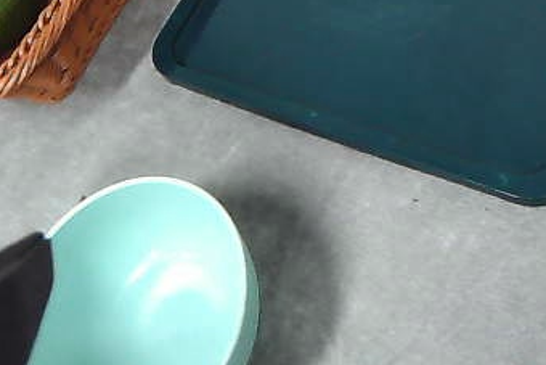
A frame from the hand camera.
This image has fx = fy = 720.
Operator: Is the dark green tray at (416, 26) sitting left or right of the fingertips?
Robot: It's right for the dark green tray at (416, 26).
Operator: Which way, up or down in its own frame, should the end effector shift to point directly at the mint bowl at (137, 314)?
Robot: You'd move down.
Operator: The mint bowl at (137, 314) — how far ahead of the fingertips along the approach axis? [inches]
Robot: 7.7 in more.
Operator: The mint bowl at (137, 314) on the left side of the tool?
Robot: Yes.
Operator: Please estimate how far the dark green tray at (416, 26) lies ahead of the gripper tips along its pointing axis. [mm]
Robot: Looks like 281 mm.
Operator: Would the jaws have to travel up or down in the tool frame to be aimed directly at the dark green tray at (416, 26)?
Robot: It's down.
